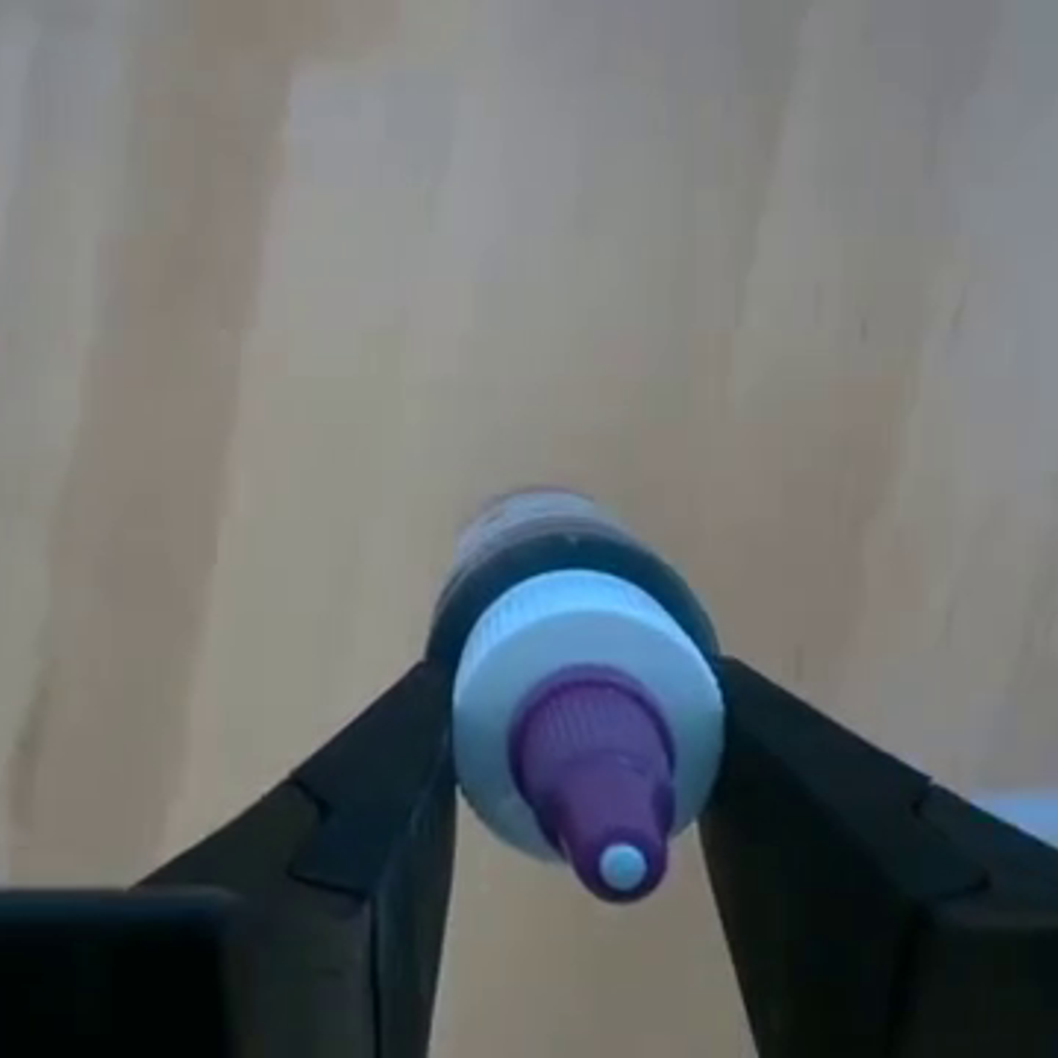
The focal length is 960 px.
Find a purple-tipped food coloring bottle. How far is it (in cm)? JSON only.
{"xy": [583, 700], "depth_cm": 8.9}
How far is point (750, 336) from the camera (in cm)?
26.6
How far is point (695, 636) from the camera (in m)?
0.10
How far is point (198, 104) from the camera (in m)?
0.27
